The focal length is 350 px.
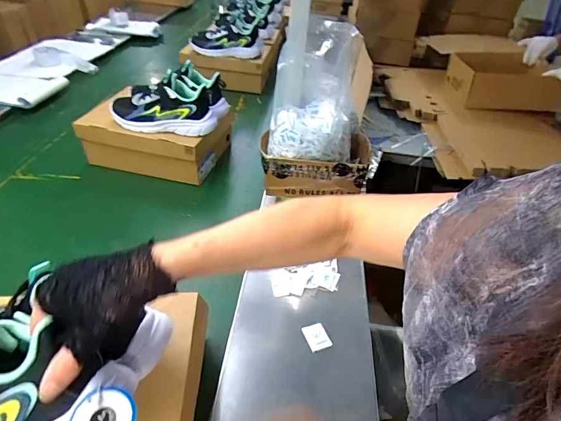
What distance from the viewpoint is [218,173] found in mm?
1006

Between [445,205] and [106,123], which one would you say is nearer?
[445,205]

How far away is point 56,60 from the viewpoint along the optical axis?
4.839 feet

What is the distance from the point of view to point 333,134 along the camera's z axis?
0.727 m

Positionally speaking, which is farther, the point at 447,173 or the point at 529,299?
the point at 447,173

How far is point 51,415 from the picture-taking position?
29.1 cm

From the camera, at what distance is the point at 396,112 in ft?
4.346

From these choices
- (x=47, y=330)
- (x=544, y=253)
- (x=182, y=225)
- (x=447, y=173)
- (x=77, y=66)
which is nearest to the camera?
(x=544, y=253)

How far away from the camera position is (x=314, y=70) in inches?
31.04

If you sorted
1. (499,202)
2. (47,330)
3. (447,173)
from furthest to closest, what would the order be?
1. (447,173)
2. (47,330)
3. (499,202)

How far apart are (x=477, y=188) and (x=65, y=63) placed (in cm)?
166.3

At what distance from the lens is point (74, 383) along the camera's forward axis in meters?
0.295

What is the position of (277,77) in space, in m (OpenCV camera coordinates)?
(-0.004, -0.278, 0.749)

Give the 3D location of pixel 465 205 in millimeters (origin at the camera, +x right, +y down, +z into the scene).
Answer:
(132, -3, 244)

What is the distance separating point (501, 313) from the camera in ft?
0.688

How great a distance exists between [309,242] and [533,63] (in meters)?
1.538

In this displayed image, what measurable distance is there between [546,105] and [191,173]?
1.226m

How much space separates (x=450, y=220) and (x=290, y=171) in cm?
53.4

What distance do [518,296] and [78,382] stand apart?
33.2 centimetres

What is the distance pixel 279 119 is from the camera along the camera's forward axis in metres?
0.745

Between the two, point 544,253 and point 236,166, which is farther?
point 236,166

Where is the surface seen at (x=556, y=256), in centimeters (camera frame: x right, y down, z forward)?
(15.3, 2.5, 18.6)

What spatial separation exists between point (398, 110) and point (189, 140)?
82.3 cm
